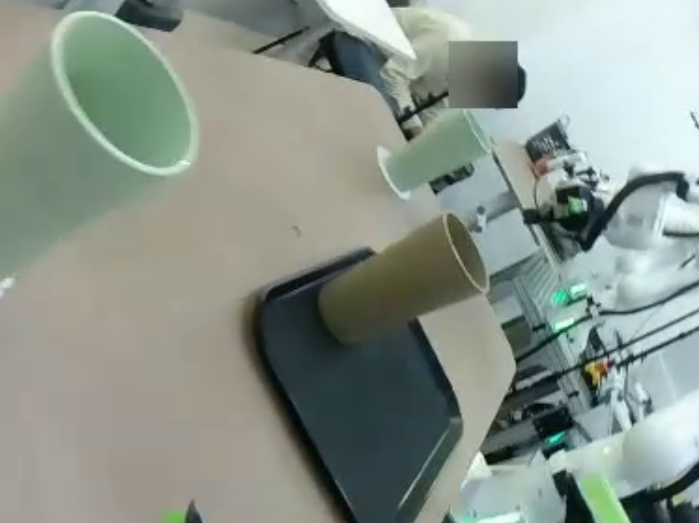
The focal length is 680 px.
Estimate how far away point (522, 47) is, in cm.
350.2
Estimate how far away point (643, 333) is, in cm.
272.6
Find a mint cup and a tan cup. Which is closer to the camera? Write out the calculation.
Mint cup: at (111, 81), depth: about 31.7 cm
Tan cup: at (430, 269), depth: about 61.9 cm
Depths: 31.7 < 61.9
Answer: mint cup
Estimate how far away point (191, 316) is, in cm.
50.3
